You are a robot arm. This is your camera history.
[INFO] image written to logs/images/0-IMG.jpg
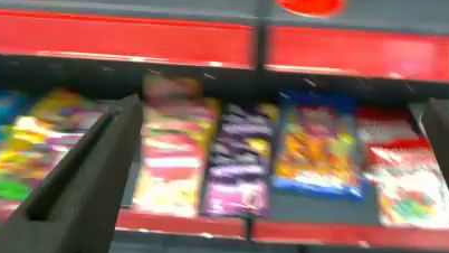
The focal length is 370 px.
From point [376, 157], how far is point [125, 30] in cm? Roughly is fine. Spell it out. Fifty-two centimetres.
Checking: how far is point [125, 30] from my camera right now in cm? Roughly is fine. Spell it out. Thirty-four centimetres.
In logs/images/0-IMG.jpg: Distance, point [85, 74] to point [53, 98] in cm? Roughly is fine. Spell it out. Nine centimetres.
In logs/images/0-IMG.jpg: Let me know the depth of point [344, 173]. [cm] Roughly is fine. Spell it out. Sixty-five centimetres.
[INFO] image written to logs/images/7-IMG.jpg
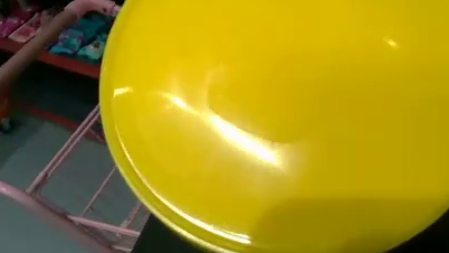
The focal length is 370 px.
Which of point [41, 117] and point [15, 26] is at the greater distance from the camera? Point [41, 117].
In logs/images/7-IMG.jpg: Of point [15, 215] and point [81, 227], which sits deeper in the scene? Point [15, 215].
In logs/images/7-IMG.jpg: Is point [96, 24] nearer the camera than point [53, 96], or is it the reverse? Point [96, 24].
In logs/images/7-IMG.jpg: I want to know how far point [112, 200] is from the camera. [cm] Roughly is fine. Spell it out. One hundred fifty-eight centimetres.
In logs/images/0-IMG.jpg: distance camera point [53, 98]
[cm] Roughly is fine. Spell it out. Eighty-two centimetres.
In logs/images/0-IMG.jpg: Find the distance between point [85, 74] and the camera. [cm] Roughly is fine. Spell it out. Eighty-one centimetres.
